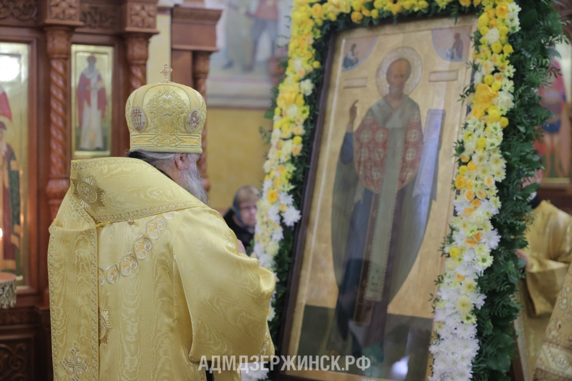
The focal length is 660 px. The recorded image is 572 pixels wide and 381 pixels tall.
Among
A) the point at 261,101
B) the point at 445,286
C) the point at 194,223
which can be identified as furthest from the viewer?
the point at 261,101

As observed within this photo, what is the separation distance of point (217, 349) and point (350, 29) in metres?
2.14

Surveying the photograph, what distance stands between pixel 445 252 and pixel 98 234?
5.31 ft

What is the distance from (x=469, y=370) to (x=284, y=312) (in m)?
1.06

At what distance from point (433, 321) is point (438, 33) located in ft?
4.74

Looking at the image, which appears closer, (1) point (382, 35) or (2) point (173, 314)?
(2) point (173, 314)

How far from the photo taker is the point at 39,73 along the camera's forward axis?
4.31 meters

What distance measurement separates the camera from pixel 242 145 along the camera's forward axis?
392 inches

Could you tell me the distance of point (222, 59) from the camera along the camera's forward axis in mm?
10320

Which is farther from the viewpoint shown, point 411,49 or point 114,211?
point 411,49

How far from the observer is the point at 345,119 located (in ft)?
12.0

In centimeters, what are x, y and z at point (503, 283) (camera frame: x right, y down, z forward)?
(100, 43, 301)

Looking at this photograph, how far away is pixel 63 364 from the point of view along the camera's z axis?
2.54 m

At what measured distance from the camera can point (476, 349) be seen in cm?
302

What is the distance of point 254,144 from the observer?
9992mm

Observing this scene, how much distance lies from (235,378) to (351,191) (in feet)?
4.65

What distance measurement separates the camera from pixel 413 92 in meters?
3.42

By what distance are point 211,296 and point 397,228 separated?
144 cm

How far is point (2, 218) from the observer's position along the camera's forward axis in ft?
14.0

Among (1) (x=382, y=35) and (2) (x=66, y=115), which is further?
(2) (x=66, y=115)

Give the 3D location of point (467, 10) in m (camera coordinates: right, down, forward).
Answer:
(0.88, -0.87, 3.19)

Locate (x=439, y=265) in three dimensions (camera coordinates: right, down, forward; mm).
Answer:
(752, 366, 3213)

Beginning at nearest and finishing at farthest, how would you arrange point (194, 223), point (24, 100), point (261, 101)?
1. point (194, 223)
2. point (24, 100)
3. point (261, 101)
